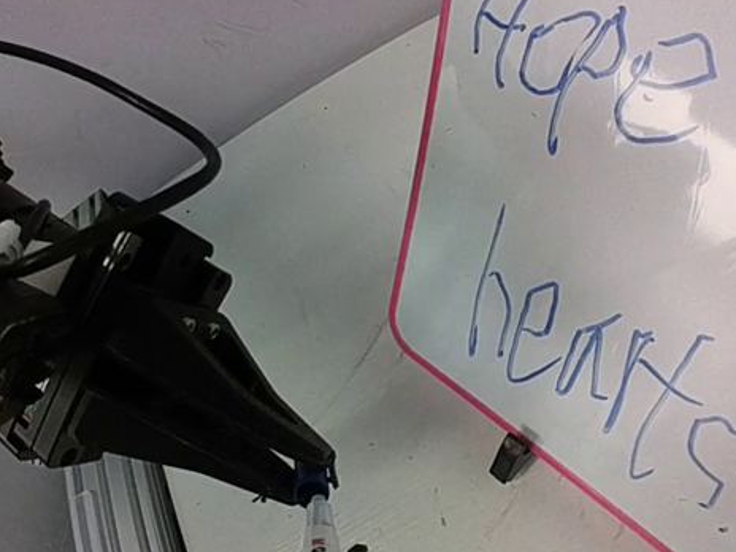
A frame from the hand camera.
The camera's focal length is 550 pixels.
depth check: the point at column 46, row 370 vs the point at column 663, row 419, which is farther
Answer in a sentence.
For the point at column 46, row 370 versus the point at column 663, row 419, the deeper object is the point at column 663, row 419.

Going by depth from the camera, is the point at column 235, row 514 the nearer one relative to the point at column 733, row 492?
No

Q: distance between the point at column 555, row 517 and the point at column 235, row 514? Reply in plain English.
Straight-line distance, the point at column 555, row 517 to the point at column 235, row 514: 227 mm.

in the picture how much farther away the point at column 555, row 517 is than the point at column 657, row 343
Answer in a sentence.
Measured from the camera, the point at column 555, row 517 sits behind the point at column 657, row 343 by 67 mm.

